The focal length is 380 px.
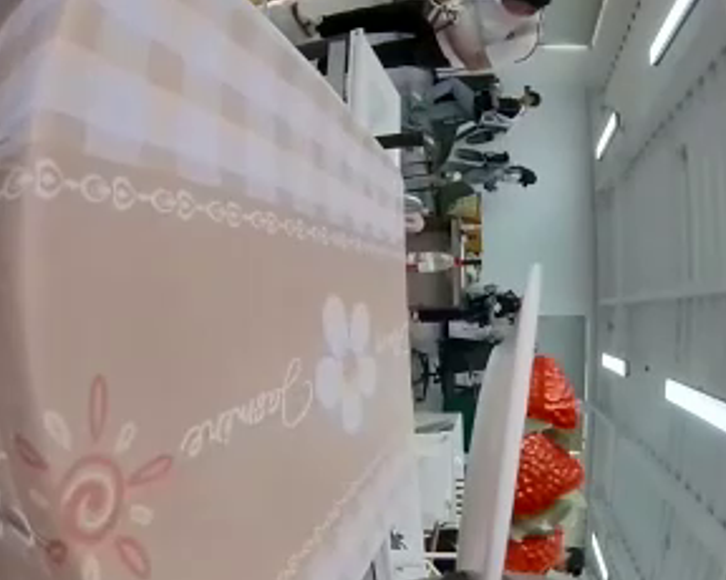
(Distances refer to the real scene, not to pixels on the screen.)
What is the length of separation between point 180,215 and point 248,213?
7.7 cm

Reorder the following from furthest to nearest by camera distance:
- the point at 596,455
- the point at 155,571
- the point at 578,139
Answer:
1. the point at 578,139
2. the point at 596,455
3. the point at 155,571

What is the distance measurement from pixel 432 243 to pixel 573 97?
3.144 m

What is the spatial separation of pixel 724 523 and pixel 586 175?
14.489 feet

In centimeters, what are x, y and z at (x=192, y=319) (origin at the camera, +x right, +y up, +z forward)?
(-11.8, -1.6, 26.9)

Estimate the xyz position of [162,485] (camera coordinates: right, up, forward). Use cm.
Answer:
(-13.1, -11.2, 21.5)

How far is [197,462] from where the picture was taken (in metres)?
0.246

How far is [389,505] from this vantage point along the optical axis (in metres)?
0.558

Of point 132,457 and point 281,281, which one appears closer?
point 132,457

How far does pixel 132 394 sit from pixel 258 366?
0.124m

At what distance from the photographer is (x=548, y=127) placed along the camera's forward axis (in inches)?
182.50

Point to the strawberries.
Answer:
[540,475]

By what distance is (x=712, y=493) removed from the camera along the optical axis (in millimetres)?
1936

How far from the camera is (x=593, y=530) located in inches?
144.86

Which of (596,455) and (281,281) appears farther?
(596,455)

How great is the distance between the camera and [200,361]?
269 mm

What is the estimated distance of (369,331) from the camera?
0.565 metres

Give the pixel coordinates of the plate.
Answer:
(492, 417)

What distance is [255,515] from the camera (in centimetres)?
28.5

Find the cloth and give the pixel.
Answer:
(147, 308)
